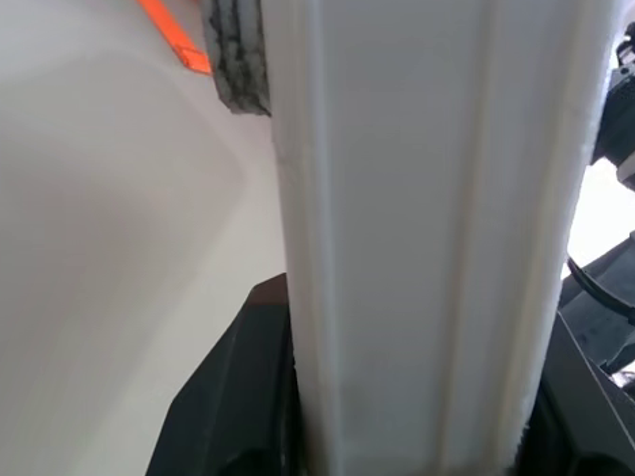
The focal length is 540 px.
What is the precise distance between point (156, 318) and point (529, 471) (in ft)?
0.513

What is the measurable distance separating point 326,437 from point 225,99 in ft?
0.137

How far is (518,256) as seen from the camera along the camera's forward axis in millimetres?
55

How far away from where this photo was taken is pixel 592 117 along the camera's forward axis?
0.174 feet

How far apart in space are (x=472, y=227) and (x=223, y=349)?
35 mm

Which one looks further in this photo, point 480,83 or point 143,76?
point 143,76

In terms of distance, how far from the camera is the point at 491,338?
5.7 centimetres

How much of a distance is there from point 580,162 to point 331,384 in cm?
3.6

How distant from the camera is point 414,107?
5.4 cm

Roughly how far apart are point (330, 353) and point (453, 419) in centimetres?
1.6

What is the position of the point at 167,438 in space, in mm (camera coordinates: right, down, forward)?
(-16, 22, 59)

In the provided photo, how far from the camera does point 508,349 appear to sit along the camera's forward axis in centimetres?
5.7

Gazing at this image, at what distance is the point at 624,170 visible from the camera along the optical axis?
0.301m

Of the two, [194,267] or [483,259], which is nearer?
[483,259]

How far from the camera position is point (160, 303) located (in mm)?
200

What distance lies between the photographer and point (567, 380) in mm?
62

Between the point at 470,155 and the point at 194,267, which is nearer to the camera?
the point at 470,155

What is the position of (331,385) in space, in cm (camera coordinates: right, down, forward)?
(0.2, 1.7, 6.0)

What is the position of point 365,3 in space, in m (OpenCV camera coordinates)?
(0.005, -0.023, 0.052)

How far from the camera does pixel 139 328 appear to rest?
0.609ft
